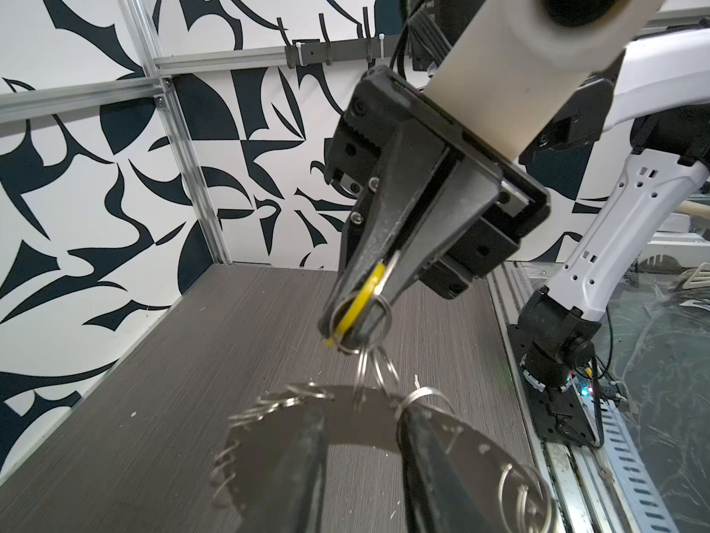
Query: Need the farther of pixel (489, 28) and pixel (289, 55) from the camera.
Result: Pixel (289, 55) is farther.
Query: How far does pixel (212, 359) sit from pixel (144, 51)?
Result: Estimated: 0.602 metres.
Query: Which of these is closer to the viewer: pixel (194, 500) or pixel (73, 443)?
Result: Pixel (194, 500) is closer to the camera.
Query: Can you tell how far pixel (648, 107) is from the camera?
Result: I'd say 0.243 metres.
Query: Range to pixel (144, 51)?
Result: That's 0.608 metres.
Query: Find the depth of pixel (212, 359).
Result: Its depth is about 0.567 metres.
Query: How far do you reckon pixel (289, 55) is from pixel (648, 107)?
Result: Approximately 0.547 metres.
